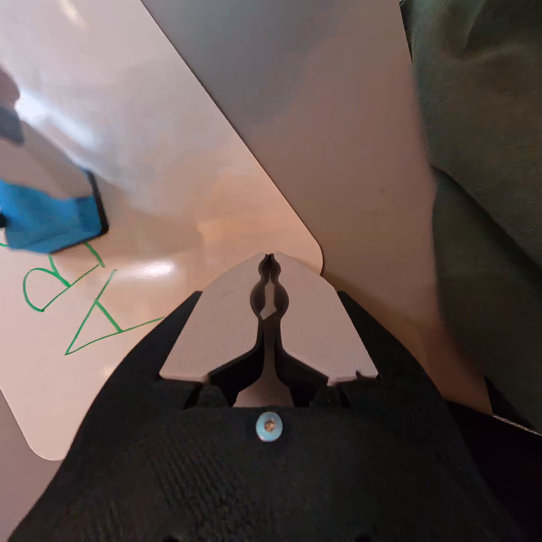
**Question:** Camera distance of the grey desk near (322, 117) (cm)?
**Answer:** 15 centimeters.

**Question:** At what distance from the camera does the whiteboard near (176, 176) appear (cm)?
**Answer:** Depth: 16 centimeters.

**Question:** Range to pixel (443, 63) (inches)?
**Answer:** It's about 5 inches away.

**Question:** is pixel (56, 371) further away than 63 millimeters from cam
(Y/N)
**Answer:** Y.

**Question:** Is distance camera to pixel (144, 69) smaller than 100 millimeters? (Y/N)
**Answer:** N.

